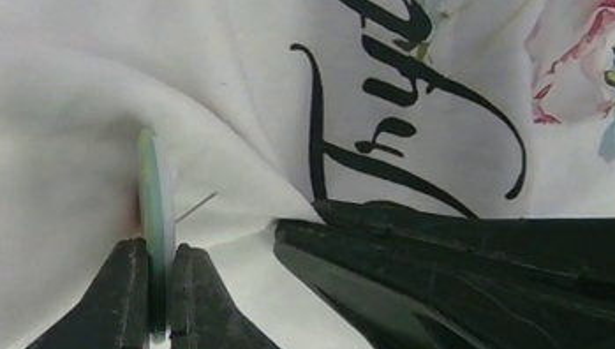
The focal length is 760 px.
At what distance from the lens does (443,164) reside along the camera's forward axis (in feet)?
0.67

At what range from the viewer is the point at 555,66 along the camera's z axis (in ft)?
0.70

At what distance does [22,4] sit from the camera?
0.471 ft

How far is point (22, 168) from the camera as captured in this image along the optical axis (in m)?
0.15

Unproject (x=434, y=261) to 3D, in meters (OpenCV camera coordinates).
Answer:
(0.022, 0.016, 0.144)

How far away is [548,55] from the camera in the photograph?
211mm

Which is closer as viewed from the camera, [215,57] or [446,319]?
[446,319]

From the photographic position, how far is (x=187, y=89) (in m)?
0.17

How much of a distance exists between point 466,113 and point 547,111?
0.03 meters

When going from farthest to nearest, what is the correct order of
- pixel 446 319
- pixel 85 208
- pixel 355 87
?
pixel 355 87, pixel 85 208, pixel 446 319

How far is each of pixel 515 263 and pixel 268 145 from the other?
0.210ft

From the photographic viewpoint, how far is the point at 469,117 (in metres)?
0.20

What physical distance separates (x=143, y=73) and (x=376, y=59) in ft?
0.19

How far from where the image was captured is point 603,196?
0.24 metres

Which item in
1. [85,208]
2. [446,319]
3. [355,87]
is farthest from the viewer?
[355,87]

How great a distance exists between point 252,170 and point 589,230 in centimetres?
7.0

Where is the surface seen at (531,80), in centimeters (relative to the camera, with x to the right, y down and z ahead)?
(5.6, -2.5, 21.0)

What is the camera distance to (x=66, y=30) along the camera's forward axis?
0.488ft

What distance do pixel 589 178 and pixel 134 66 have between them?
13.9cm

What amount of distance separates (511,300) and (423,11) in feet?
0.27

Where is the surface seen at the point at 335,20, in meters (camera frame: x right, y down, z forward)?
(0.006, -0.036, 0.181)

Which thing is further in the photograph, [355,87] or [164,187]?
[355,87]

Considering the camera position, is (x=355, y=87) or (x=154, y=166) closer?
(x=154, y=166)
